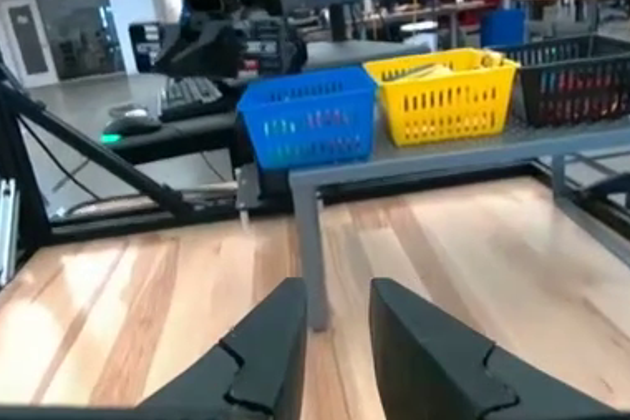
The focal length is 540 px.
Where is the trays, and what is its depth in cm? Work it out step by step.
Position in the image: (445, 93)
Edges: (380, 104), (513, 87)
Size in pixels = √((513 - 380)² + (104 - 87)²) = 134 px
Real size ≈ 10.9 cm
Depth = focal length · real size / size in pixels = 540 · 10.9 / 134 = 43.9 cm
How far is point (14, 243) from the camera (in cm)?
72.5
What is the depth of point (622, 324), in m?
0.441
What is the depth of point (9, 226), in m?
0.729
